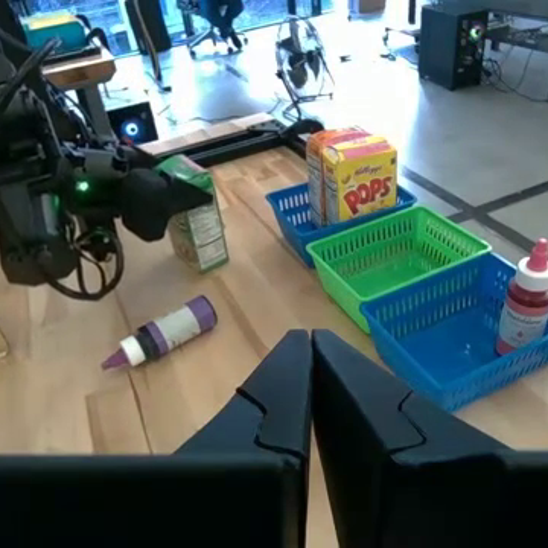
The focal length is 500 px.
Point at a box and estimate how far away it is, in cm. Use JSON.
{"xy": [356, 160], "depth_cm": 52.2}
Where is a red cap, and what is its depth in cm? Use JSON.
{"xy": [539, 253], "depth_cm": 37.6}
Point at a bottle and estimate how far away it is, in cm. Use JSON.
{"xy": [525, 312], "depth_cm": 39.7}
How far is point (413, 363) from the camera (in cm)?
38.3
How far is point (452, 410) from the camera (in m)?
0.40
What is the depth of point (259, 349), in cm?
48.7
